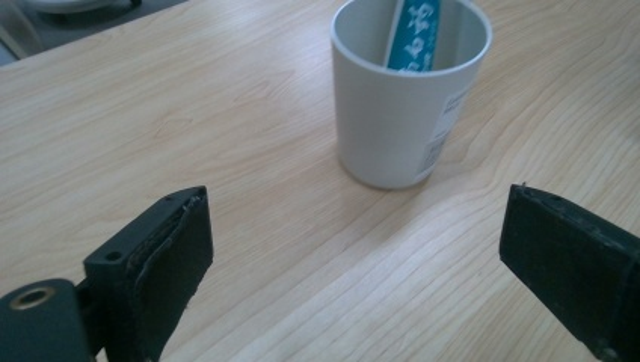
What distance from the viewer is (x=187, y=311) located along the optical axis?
0.18 metres

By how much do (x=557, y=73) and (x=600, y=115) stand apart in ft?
0.17

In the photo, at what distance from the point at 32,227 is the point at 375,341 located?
0.23 m

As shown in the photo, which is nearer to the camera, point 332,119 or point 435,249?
point 435,249

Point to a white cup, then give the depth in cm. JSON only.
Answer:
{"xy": [405, 97], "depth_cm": 14.7}

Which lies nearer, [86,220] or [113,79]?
[86,220]

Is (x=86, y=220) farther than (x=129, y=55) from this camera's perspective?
No

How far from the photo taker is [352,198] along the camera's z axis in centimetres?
21.9

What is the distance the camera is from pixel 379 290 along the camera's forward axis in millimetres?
183

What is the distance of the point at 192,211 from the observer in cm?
8.2

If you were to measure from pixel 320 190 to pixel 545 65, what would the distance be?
0.23 metres

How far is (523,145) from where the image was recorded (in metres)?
0.24

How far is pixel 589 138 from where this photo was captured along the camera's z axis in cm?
23.9

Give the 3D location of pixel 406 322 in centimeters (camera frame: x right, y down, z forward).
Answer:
(4.6, 7.5, 17.3)

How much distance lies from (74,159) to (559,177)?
1.149 ft

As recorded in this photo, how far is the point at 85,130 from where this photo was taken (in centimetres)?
26.4

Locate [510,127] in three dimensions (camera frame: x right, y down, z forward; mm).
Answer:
(145, -41, 247)

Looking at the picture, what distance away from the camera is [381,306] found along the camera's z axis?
178 millimetres
